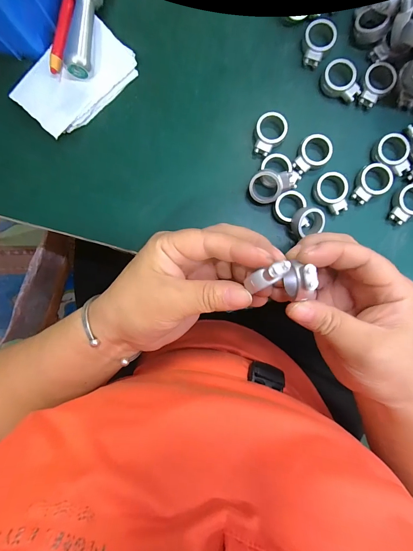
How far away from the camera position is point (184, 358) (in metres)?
0.290

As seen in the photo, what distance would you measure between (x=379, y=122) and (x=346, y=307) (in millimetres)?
166

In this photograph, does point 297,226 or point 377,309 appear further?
point 297,226

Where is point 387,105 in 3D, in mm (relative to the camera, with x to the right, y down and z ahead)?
(153, -144, 238)

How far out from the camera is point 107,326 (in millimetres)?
184

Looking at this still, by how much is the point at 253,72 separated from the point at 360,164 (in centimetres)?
12.2

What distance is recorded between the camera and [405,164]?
22.9 centimetres

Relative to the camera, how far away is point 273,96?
0.792ft

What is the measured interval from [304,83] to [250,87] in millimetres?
45

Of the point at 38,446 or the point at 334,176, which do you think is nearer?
the point at 38,446

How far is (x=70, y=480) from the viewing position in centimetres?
12.8

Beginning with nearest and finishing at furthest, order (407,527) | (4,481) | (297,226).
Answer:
(4,481), (407,527), (297,226)

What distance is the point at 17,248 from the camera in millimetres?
562

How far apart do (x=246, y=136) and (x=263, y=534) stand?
272mm

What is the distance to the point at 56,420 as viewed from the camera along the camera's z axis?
16.6 centimetres

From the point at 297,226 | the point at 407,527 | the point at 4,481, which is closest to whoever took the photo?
the point at 4,481

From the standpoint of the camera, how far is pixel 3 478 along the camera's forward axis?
5.13 inches

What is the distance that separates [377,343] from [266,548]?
4.84 inches

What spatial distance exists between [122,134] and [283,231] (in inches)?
6.35

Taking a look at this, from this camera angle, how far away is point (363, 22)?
9.06 inches

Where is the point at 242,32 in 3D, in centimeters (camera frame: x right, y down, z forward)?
(3.1, -20.8, 24.1)

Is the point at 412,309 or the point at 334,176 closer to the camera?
the point at 412,309

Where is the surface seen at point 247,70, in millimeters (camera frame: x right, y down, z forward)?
(35, -177, 242)
